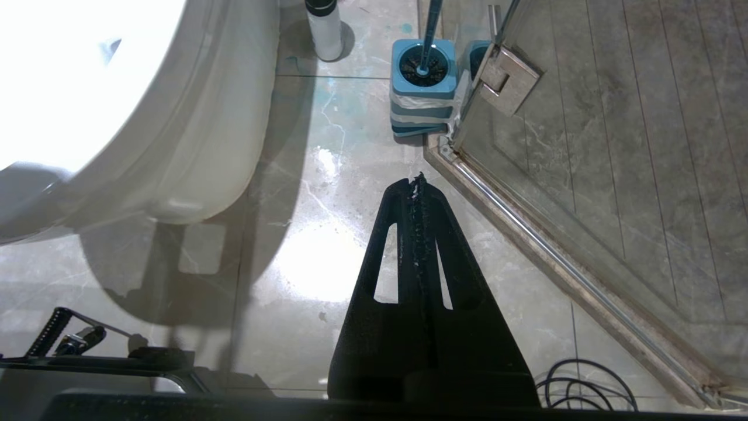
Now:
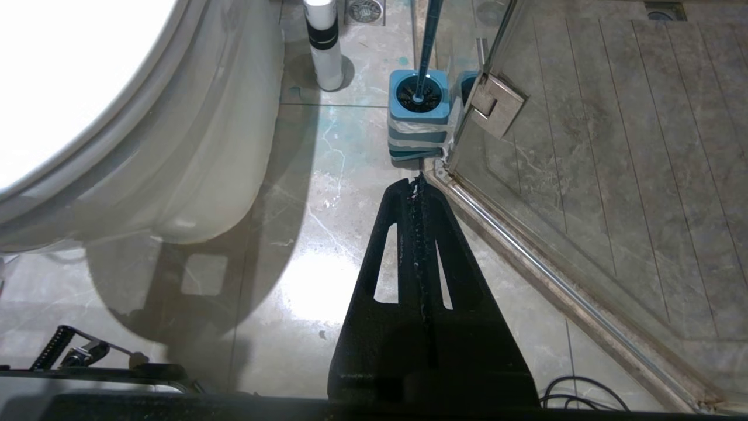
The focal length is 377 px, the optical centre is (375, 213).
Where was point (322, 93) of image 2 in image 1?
[321, 64]
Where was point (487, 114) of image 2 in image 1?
[498, 91]
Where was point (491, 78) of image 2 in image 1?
[503, 51]
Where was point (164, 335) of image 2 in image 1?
[162, 316]
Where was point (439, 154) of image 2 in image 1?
[444, 130]
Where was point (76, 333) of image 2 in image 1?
[73, 315]
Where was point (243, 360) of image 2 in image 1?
[243, 342]
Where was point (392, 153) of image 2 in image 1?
[395, 129]
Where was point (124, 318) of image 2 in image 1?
[121, 299]
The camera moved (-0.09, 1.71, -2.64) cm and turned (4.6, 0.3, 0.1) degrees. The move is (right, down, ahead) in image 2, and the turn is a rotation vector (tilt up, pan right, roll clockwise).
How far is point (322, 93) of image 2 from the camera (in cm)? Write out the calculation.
In image 1: (321, 64)
Lens distortion: small
Without the rotation = (321, 64) rotated by (-4.6, -0.3, -0.1) degrees = (320, 98)
Shift in y = 98 - 93 = 5 px, too small to triangulate
Estimated depth ≈ 83.2 cm
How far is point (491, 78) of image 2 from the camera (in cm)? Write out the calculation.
In image 1: (503, 51)
Lens distortion: small
Without the rotation = (503, 51) rotated by (-4.6, -0.3, -0.1) degrees = (497, 86)
Shift in y = 86 - 78 = 8 px, too small to triangulate
Estimated depth ≈ 45.8 cm
